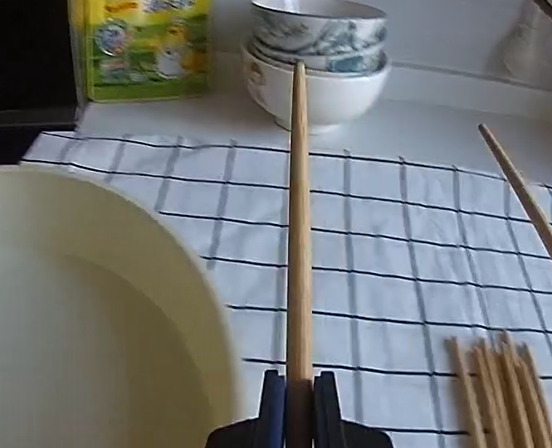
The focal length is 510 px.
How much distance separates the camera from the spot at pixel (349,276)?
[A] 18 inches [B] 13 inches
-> B
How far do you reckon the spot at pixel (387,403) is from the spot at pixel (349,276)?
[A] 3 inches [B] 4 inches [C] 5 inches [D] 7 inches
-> B
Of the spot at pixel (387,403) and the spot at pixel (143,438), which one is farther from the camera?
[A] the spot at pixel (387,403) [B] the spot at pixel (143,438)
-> A
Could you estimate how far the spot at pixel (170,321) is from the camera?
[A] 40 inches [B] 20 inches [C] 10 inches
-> C
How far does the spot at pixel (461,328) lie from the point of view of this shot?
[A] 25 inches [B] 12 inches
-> B
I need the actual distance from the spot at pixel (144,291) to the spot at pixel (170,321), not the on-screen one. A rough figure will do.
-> 1 inch
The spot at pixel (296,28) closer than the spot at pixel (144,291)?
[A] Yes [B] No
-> B
